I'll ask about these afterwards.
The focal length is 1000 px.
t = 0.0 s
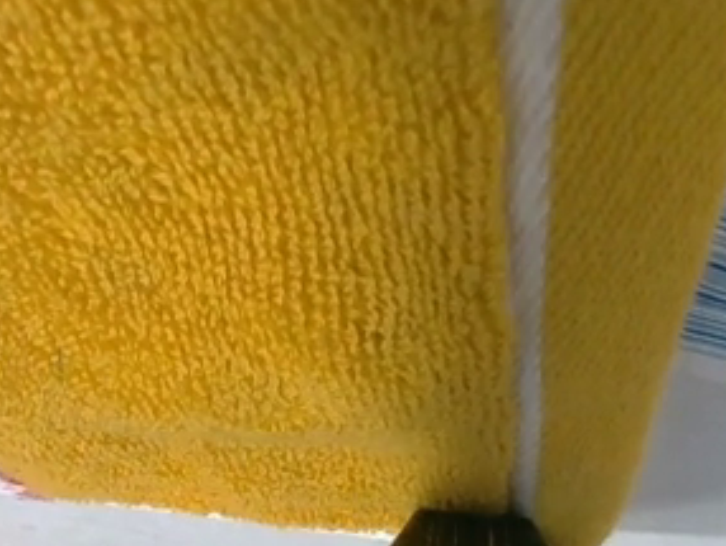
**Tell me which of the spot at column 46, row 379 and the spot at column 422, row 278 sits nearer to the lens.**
The spot at column 422, row 278.

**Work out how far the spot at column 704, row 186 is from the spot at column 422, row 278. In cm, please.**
2.3 cm.

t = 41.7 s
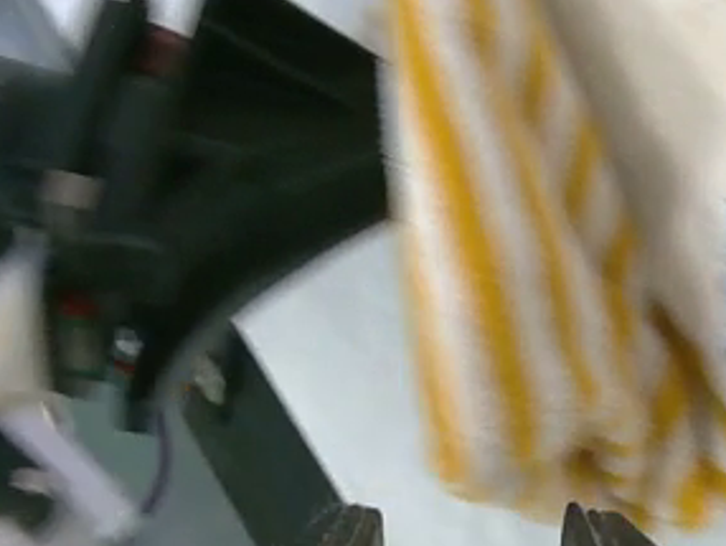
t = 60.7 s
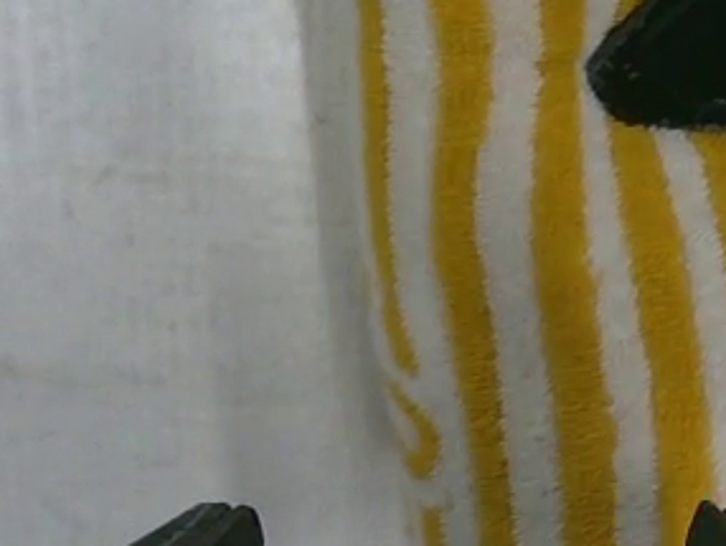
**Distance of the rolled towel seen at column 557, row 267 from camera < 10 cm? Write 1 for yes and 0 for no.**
0

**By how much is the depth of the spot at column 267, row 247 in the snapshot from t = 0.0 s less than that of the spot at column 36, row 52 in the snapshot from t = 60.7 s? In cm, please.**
12.1 cm.

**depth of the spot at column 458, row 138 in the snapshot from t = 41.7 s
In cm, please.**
21.7 cm.

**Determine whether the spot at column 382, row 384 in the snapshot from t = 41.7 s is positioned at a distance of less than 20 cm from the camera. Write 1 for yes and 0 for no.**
0

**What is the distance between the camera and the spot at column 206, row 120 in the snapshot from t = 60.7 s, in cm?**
21.1 cm.

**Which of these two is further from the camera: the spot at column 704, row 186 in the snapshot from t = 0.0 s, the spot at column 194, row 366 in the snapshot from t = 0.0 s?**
The spot at column 194, row 366 in the snapshot from t = 0.0 s.

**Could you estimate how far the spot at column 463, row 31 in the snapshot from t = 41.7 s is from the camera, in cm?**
22.7 cm.

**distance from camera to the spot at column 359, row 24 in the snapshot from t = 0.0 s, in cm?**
6.2 cm.

